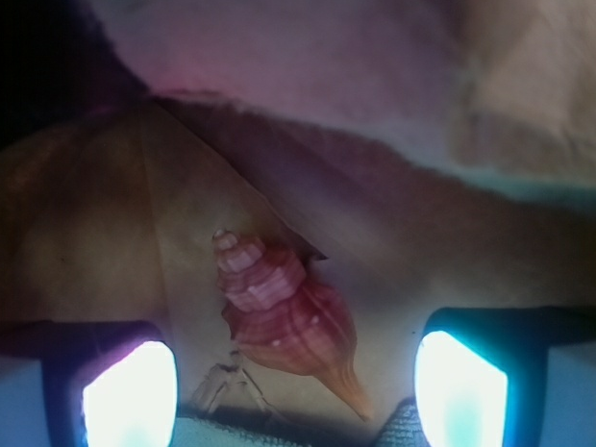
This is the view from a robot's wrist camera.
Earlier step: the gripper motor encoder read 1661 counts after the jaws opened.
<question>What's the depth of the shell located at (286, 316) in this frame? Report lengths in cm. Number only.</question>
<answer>8</answer>
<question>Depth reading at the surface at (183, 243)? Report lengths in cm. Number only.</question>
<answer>10</answer>
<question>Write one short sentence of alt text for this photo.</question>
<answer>A reddish spiral seashell lies on a dim brownish surface between two glowing gripper fingers.</answer>
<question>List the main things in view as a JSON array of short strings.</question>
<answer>["spiral seashell", "left gripper finger with a glowing pad", "right gripper finger with a glowing pad", "folded fabric-like material", "brownish surface"]</answer>
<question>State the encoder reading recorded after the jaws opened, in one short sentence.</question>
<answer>The gripper motor encoder read 1661 counts after the jaws opened.</answer>
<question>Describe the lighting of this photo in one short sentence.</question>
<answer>The scene is dim overall, with overexposed bright glows at the lower left and lower right.</answer>
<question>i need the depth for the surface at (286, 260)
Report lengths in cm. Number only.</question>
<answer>9</answer>
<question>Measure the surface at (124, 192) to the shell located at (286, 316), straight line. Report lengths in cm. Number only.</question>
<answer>7</answer>
